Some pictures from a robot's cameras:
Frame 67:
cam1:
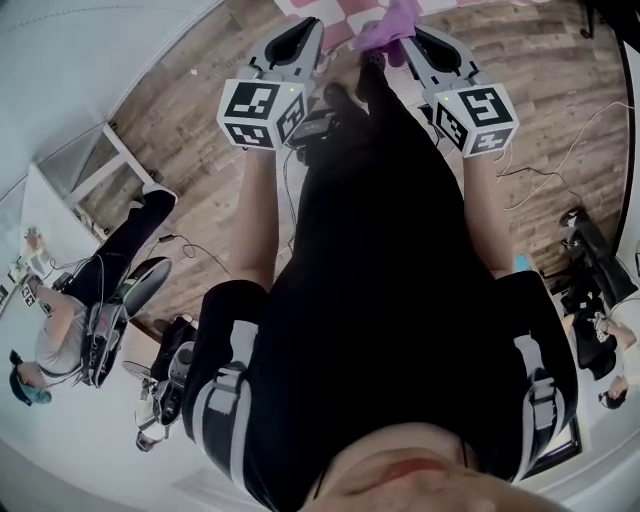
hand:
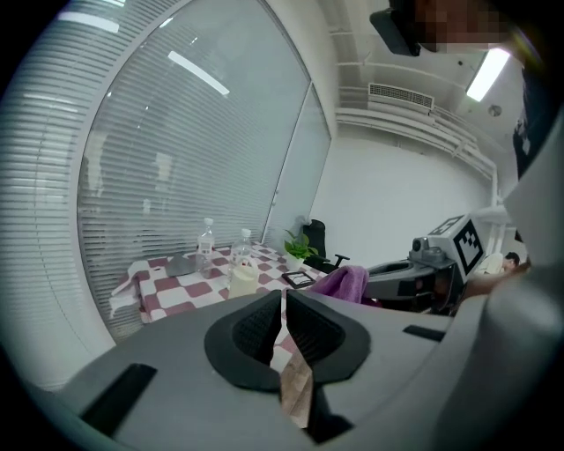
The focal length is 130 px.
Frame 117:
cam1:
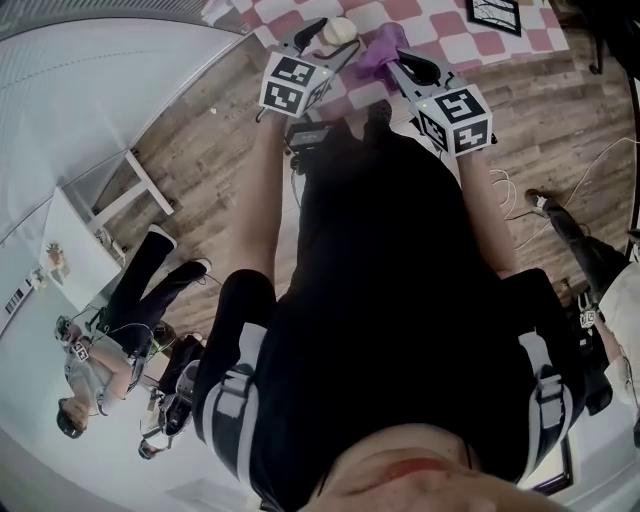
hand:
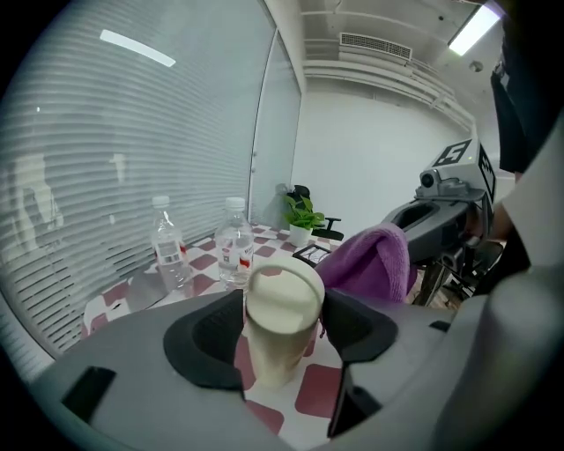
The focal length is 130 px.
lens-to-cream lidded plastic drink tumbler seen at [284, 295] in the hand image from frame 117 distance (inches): 3.0
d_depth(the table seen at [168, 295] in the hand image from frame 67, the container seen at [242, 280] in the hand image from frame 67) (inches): 1.9
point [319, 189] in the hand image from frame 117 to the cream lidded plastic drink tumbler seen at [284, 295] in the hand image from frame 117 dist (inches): 76.2
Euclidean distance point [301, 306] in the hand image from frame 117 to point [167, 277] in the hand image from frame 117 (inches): 10.9
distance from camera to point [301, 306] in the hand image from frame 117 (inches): 3.0
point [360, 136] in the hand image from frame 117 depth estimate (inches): 59.4
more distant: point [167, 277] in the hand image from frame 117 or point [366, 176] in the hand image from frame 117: point [366, 176] in the hand image from frame 117
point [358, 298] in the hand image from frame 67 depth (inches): 4.9
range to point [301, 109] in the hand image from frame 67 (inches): 38.6
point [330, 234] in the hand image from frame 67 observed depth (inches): 79.7
